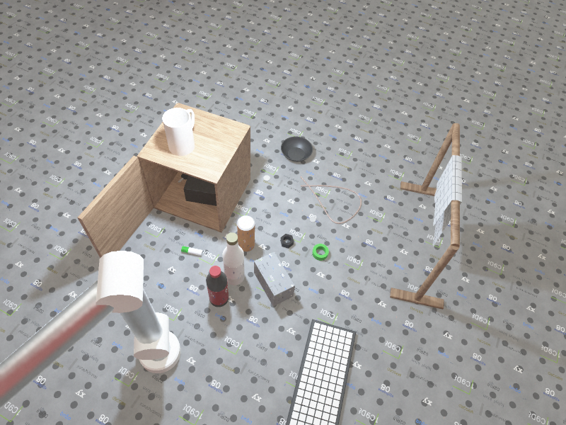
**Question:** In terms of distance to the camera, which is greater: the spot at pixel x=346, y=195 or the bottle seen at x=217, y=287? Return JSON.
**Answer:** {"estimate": "spot at pixel x=346, y=195"}

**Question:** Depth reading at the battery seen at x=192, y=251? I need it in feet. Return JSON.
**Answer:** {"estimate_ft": 4.7}

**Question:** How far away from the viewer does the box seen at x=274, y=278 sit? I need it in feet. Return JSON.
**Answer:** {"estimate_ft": 4.4}

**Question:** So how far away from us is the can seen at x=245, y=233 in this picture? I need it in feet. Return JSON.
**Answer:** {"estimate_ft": 4.5}

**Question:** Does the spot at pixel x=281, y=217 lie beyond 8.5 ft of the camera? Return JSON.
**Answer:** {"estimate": false}

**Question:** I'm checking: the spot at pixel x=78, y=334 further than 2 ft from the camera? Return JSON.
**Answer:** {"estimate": true}

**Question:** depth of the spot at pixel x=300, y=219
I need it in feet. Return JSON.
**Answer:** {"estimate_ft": 5.0}

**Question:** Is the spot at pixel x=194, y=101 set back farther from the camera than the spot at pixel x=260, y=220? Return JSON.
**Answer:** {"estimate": true}

